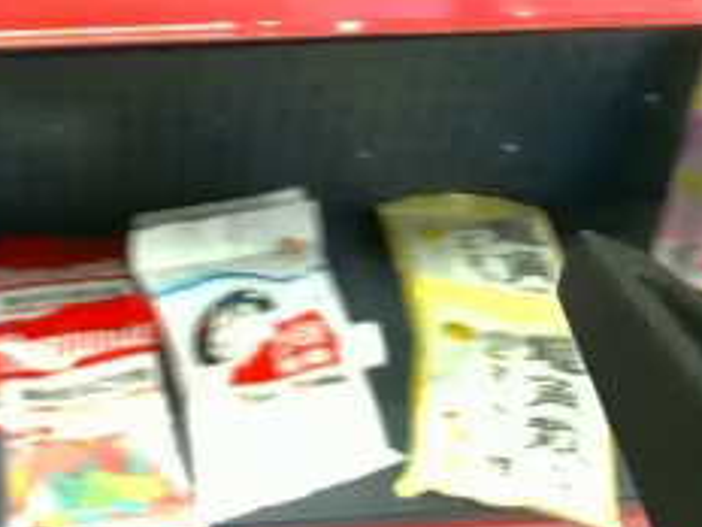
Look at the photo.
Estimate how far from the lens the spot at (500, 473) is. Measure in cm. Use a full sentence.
The camera sees the spot at (500, 473) at a depth of 66.4 cm.
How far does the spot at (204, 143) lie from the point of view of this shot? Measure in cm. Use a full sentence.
The spot at (204, 143) lies at roughly 76.8 cm from the camera.
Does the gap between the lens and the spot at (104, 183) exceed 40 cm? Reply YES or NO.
YES
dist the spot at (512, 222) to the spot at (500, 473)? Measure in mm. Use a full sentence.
The estimated distance from the spot at (500, 473) to the spot at (512, 222) is 248 mm.
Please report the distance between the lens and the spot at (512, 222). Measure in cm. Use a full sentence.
The spot at (512, 222) has a depth from the camera of 84.6 cm.
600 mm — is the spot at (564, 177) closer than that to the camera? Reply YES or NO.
NO
